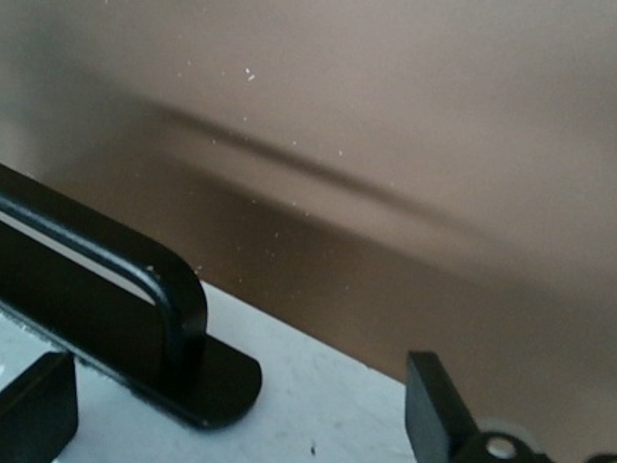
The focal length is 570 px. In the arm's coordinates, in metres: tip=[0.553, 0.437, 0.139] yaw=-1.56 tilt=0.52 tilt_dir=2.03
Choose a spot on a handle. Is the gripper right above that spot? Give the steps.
Handle: pixel (13, 205)
Where the gripper would land: (243, 362)
Offset right in the picture ≈ -0.058 m
Offset up in the picture ≈ 0.047 m
Picture right, in the arm's axes = (cos(yaw), sin(yaw)) = (cos(-1.56), sin(-1.56)) = (0.011, -1.000)
Picture up, in the arm's axes = (-sin(yaw), cos(yaw)) = (1.000, 0.011)
Move = offset right × picture right + offset up × picture up = -0.058 × (0.011, -1.000) + 0.047 × (1.000, 0.011) = (0.046, 0.059) m
New position = tip + move = (0.553, 0.437) + (0.046, 0.059) = (0.599, 0.496) m
Length of the move = √(0.046² + 0.059²) = 0.075 m
Lined up (within 0.02 m)? 0.075 ≥ 0.02, so no
